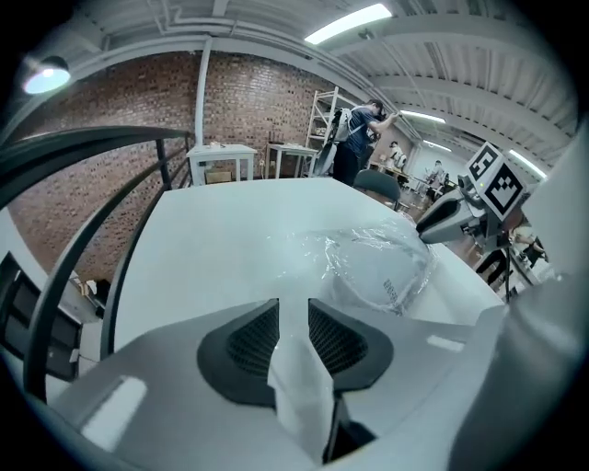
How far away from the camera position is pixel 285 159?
265.7cm

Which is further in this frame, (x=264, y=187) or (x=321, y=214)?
(x=264, y=187)

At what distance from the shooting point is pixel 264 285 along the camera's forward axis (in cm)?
13.7

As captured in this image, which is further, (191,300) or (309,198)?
(309,198)

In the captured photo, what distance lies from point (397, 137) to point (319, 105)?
3728mm

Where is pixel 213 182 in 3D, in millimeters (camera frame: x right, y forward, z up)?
(-1318, 1977, 794)

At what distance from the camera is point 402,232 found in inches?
11.00

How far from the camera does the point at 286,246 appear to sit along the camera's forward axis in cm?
19.1

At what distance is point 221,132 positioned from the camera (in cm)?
183.6

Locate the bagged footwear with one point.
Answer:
[380,271]

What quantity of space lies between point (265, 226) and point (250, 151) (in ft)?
3.849

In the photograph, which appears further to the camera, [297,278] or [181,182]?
[181,182]

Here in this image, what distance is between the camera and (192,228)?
0.619 ft

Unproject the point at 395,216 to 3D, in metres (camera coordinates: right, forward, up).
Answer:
(0.288, 0.348, 0.044)

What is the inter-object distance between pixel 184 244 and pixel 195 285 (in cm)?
7.4

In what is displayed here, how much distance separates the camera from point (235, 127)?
6.192ft

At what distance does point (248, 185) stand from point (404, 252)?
391 millimetres

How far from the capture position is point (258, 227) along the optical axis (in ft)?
0.709
